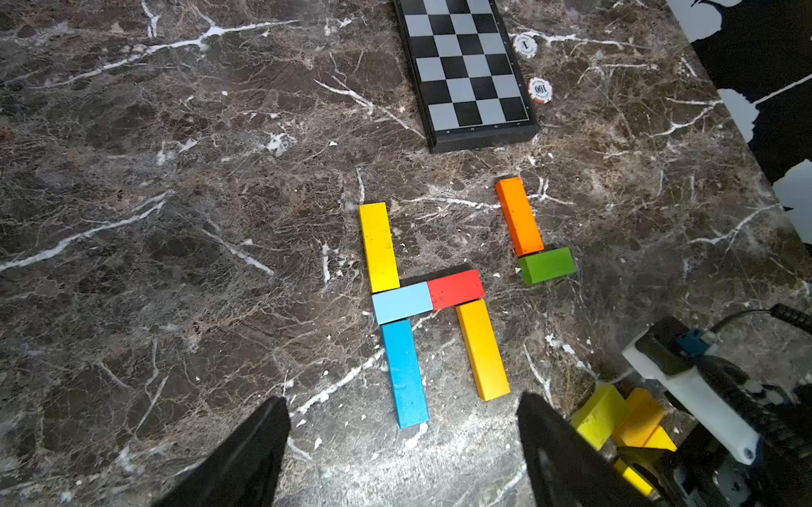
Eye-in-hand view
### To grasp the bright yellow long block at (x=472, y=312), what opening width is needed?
3 cm

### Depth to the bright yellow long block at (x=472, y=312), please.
30 cm

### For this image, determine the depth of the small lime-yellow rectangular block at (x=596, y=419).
30 cm

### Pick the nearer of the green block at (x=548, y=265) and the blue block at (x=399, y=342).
the blue block

